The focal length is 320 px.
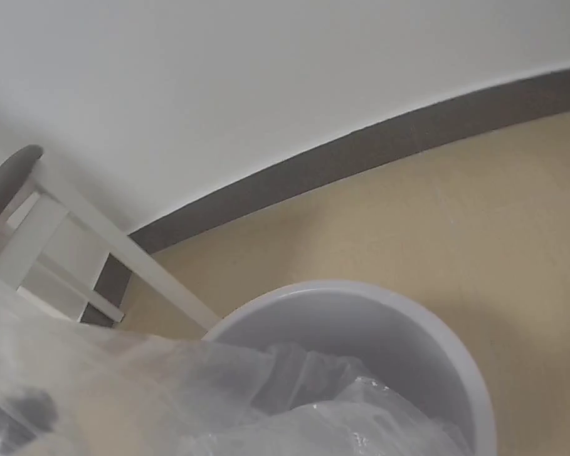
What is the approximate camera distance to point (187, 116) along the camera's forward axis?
25.02 inches

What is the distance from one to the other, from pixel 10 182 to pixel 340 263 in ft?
1.63

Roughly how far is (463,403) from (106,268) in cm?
89.1

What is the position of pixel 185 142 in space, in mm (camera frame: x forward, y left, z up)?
(676, 204, 189)

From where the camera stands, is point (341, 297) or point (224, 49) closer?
point (341, 297)

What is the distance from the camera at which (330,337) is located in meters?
0.26

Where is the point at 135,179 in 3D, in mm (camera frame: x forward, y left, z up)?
(736, 353, 131)

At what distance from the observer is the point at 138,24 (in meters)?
0.51

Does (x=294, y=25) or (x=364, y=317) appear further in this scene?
(x=294, y=25)

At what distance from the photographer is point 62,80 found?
555mm

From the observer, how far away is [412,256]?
51.2 cm

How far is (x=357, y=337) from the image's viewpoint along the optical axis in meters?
0.25

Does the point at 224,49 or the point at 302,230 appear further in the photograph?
the point at 302,230

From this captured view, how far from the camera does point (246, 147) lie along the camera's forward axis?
2.253 ft

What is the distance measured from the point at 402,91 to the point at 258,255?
0.42 metres

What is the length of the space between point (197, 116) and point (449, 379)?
24.39 inches

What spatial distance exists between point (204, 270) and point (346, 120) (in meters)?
0.44

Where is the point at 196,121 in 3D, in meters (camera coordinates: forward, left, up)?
(0.644, 0.170, 0.219)

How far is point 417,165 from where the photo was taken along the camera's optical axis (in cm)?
65.9

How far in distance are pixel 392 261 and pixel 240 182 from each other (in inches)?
15.07

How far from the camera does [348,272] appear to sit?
1.786 ft
